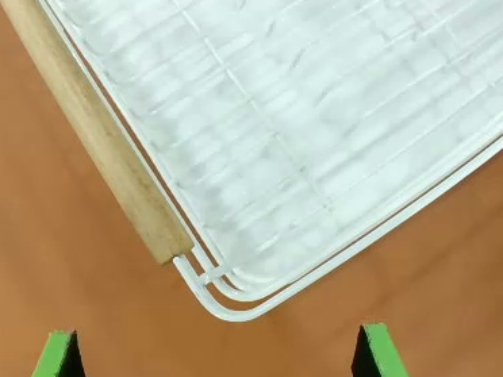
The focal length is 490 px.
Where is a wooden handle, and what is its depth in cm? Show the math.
Pixel: (66, 91)
Edges: (43, 78), (74, 58)
Size in the image = √((74 - 43)² + (78 - 58)²) = 37 px
Real size ≈ 1.4 cm
Distance from the camera = focal length × real size / size in the image = 490 × 1.4 / 37 = 18.5 cm
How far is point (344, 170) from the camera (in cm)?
29.3
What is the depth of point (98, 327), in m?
0.303
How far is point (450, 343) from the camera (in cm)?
27.4
